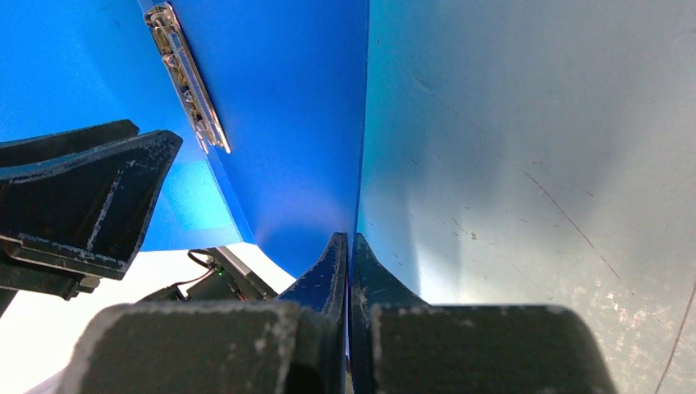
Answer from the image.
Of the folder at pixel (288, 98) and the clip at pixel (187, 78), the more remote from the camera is the clip.
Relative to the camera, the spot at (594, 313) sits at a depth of 3.8 inches.
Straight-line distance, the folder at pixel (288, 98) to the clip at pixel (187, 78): 4.1 inches.
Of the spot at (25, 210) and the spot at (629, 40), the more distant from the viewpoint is the spot at (25, 210).
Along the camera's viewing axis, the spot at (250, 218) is 12.0 inches out.
